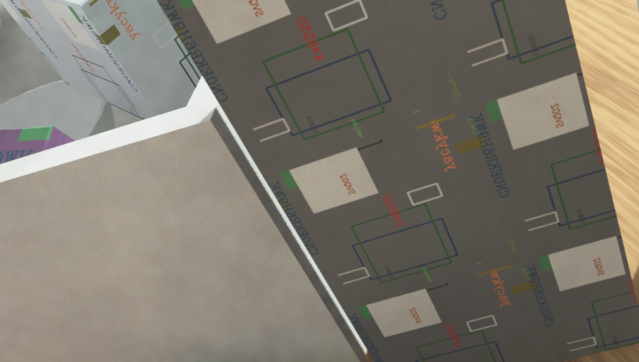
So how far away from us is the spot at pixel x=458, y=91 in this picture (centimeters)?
17.3
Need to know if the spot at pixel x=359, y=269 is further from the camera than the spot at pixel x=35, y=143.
no
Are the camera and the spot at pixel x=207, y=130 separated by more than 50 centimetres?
no
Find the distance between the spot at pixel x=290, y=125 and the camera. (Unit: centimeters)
18.0
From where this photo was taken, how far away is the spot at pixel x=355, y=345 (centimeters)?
26.4
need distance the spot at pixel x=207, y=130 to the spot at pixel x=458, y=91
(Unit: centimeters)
7.3
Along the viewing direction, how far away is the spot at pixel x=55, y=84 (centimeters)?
47.5
